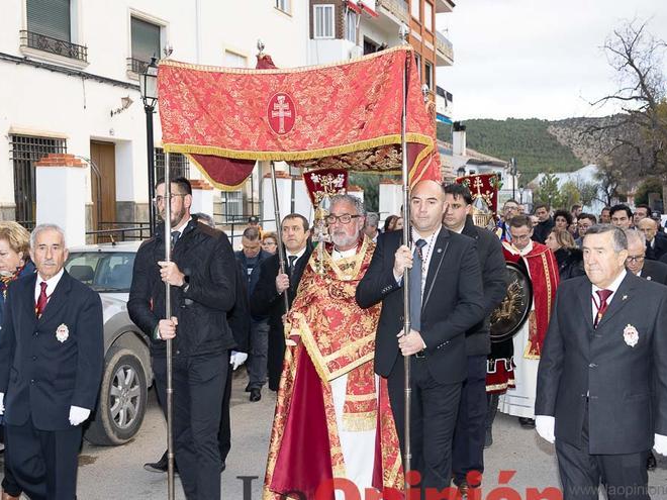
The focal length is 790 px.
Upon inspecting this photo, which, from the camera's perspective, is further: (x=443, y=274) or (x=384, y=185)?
(x=384, y=185)

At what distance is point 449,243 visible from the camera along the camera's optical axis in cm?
454

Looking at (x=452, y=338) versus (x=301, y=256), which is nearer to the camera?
(x=452, y=338)

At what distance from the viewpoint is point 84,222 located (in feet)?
43.2

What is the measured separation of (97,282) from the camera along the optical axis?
7.53 m

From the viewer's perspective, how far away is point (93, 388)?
4318 mm

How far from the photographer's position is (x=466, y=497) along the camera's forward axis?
213 inches

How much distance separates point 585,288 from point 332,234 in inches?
61.2

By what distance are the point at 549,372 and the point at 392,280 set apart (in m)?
0.97

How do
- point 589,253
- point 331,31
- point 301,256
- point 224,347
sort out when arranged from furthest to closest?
point 331,31 → point 301,256 → point 224,347 → point 589,253

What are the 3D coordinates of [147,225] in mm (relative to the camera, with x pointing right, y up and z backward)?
(-4109, 535, -17332)

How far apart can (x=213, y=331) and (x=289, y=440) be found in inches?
33.1

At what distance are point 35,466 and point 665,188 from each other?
30442 mm

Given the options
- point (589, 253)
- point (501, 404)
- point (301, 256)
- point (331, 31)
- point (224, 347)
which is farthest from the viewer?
point (331, 31)

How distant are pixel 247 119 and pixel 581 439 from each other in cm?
260

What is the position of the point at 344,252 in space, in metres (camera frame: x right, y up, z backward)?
(0.07, -0.01, -4.93)

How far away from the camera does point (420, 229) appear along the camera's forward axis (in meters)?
4.58

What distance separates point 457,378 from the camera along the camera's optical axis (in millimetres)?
4459

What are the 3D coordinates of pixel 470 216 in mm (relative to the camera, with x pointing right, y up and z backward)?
(1032, 252, -5986)

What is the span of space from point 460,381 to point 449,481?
57 centimetres

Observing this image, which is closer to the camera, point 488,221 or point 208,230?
point 208,230

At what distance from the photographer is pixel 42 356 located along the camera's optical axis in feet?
14.0

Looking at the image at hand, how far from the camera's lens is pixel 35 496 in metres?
4.48
